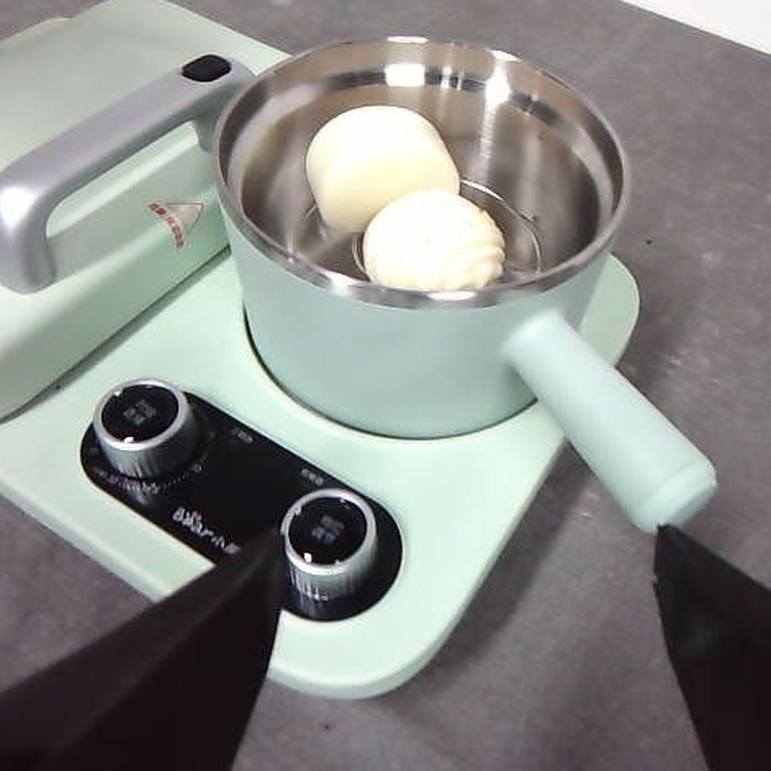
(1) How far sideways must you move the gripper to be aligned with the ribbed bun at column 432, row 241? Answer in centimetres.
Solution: Left: 1.5 cm.
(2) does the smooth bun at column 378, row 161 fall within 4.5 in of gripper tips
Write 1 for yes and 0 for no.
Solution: 0
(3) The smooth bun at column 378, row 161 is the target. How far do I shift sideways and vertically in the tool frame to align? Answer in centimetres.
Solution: Left: 3.8 cm / up: 4.5 cm.
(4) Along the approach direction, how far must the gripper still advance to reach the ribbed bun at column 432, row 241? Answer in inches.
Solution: 7.0 in.
